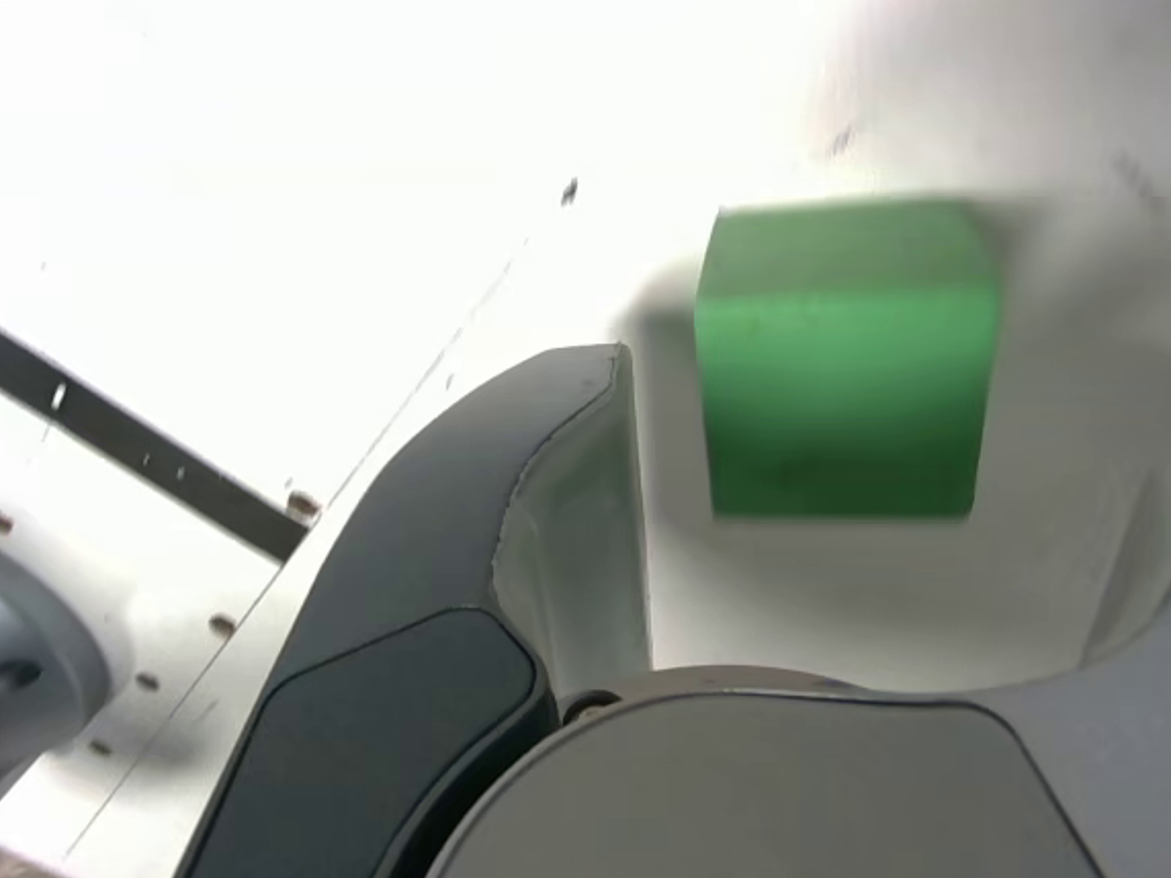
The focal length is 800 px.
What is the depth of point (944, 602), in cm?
18.3
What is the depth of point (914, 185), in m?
0.135
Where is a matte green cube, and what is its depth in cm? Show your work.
Position in the image: (846, 363)
Opposite edges: (697, 359), (993, 359)
Size in the image = 993 - 697 = 296 px
Physical size ~ 4.0 cm
Distance = focal length * physical size / size in the image = 800 * 4.0 / 296 = 10.8 cm
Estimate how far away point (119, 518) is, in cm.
21.9
